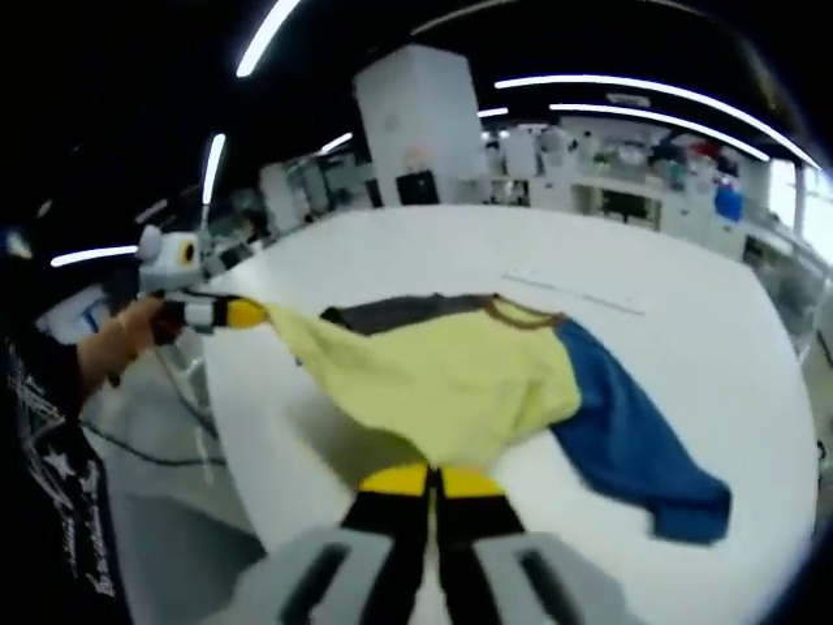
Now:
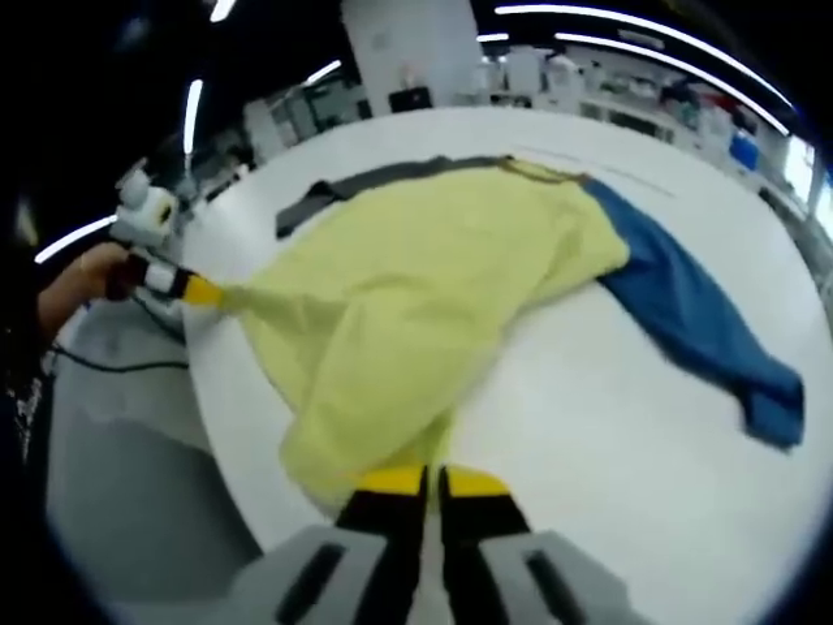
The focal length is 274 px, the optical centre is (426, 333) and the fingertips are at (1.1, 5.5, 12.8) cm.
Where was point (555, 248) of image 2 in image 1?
[520, 401]
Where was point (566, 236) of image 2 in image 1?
[532, 387]
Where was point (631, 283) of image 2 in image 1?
[576, 429]
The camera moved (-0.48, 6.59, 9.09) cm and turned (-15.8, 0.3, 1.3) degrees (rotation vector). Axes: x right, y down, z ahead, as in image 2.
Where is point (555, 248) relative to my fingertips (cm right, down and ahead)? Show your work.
Match in image 1: (520, 401)
Lens distortion: too large to triangulate
Estimated depth ≈ 18.9 cm
Right of the camera ≈ 10.0 cm
Down from the camera ≈ -6.7 cm
From the fingertips = (right, down, depth) - fingertips = (10.0, -6.7, 18.9) - (1.1, 5.5, 12.8) = (8.9, -12.2, 6.1) cm
Would closing now pinch that exact spot? no
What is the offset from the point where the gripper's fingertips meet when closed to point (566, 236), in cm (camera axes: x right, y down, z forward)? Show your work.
Match in image 1: (532, 387)
Lens distortion: too large to triangulate
Estimated depth ≈ 19.4 cm
Right of the camera ≈ 11.5 cm
Down from the camera ≈ -8.0 cm
From the fingertips = (right, down, depth) - fingertips = (11.5, -8.0, 19.4) - (1.1, 5.5, 12.8) = (10.4, -13.5, 6.6) cm
Would closing now pinch that exact spot? no
